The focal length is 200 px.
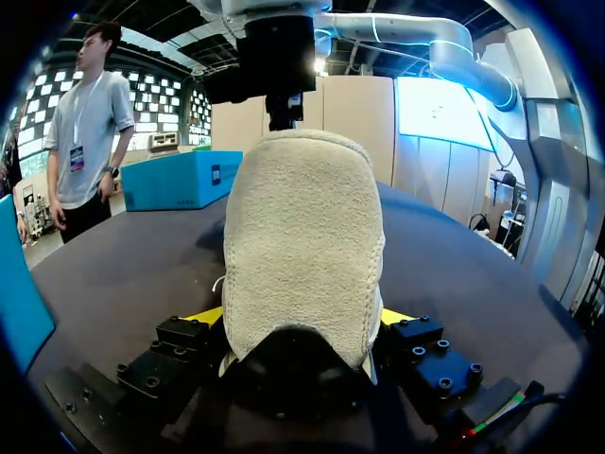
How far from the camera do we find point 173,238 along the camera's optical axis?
0.917ft

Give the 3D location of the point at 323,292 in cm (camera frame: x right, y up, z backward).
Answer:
(1.0, -2.6, -8.2)

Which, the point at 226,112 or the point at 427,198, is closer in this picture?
the point at 427,198

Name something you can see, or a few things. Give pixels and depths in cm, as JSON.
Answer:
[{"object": "shoe", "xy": [303, 237], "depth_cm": 8.5}]

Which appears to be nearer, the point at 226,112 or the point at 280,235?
the point at 280,235

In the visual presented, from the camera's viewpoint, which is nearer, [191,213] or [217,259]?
[217,259]

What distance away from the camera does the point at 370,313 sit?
3.24 inches

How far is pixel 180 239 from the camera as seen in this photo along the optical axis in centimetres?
27.8

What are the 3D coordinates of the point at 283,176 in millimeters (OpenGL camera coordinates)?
(-8, 25, -86)

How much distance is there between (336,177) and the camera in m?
0.086

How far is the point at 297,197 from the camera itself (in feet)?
0.281

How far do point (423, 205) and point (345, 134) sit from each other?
5.927 feet

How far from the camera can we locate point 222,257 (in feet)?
0.766

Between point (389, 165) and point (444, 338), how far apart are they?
7.283 ft

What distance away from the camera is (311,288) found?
8.3 cm

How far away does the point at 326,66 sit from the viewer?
4534mm

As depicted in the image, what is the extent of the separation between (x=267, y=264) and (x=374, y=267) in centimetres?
4.8

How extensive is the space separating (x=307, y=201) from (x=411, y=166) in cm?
231.4
